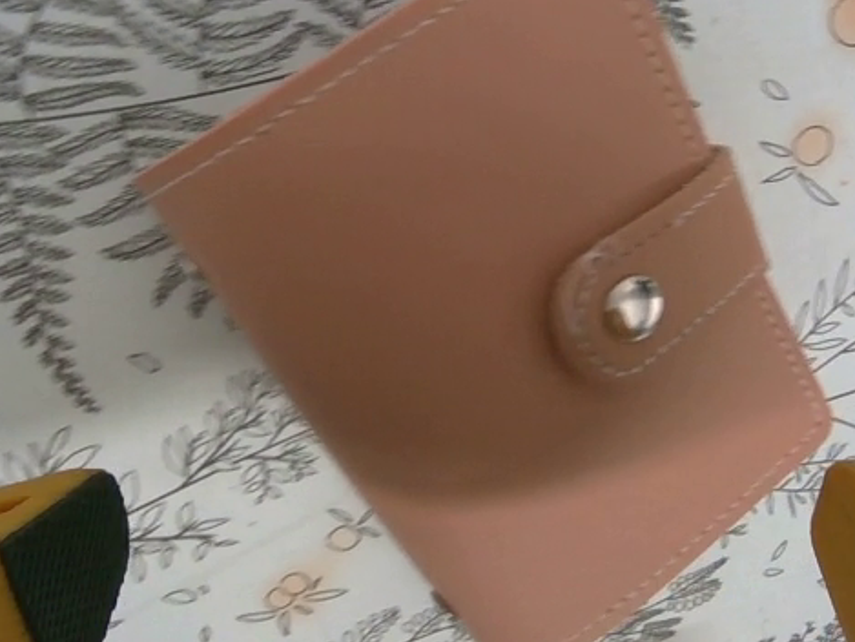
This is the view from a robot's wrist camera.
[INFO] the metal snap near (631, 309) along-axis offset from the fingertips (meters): 0.02
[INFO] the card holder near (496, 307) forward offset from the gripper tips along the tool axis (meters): 0.02
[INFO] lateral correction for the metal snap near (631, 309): right
